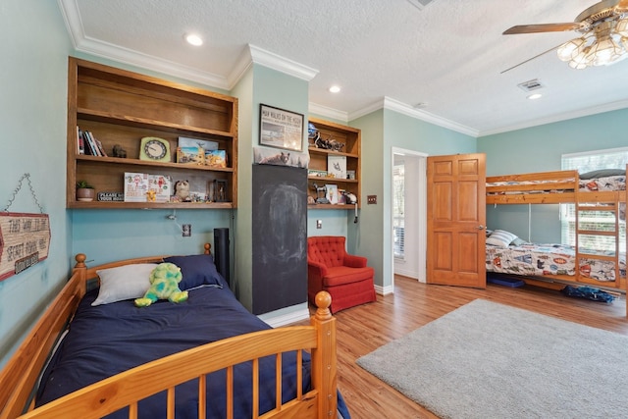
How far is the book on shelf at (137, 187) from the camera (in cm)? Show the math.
Opposite edges: (135, 172), (135, 202)
Real span ≈ 28.6 cm
Apparent span = 202 - 172 = 30 px
Focal length ≈ 250 px
Distance = focal length * real span / apparent span = 250 * 28.6 / 30 = 238.3 cm
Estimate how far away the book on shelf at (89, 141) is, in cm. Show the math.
Opposite edges: (89, 131), (92, 155)
Real span ≈ 21.0 cm
Apparent span = sqrt((92 - 89)^2 + (155 - 131)^2) = 24 px
Distance = focal length * real span / apparent span = 250 * 21.0 / 24 = 218.8 cm
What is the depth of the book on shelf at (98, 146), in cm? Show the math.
Opposite edges: (92, 133), (97, 156)
Real span ≈ 20.7 cm
Apparent span = sqrt((97 - 92)^2 + (156 - 133)^2) = 24 px
Distance = focal length * real span / apparent span = 250 * 20.7 / 24 = 215.6 cm
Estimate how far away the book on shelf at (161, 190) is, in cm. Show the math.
Opposite edges: (159, 174), (159, 202)
Real span ≈ 27.9 cm
Apparent span = 202 - 174 = 28 px
Distance = focal length * real span / apparent span = 250 * 27.9 / 28 = 249.1 cm
